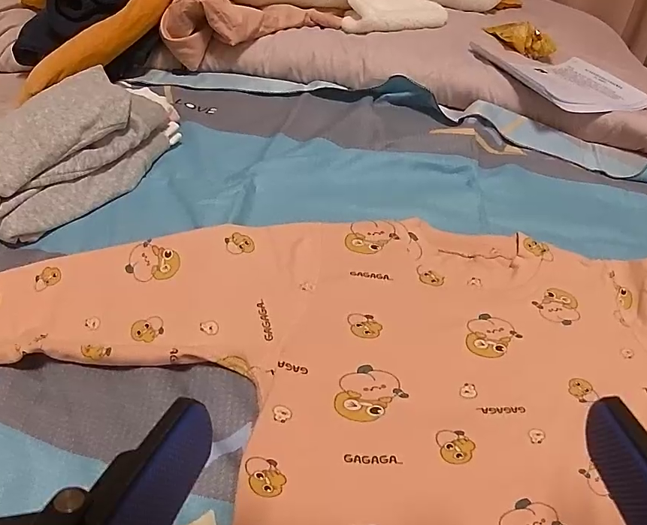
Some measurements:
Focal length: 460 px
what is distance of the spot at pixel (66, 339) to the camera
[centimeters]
30.0 cm.
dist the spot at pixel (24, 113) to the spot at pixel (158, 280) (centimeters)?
26.9 cm.
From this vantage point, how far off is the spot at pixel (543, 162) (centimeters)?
55.4 cm.
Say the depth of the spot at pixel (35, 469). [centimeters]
22.7 cm.
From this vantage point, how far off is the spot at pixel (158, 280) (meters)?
0.351 m.
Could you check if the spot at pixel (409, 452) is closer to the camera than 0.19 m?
No.
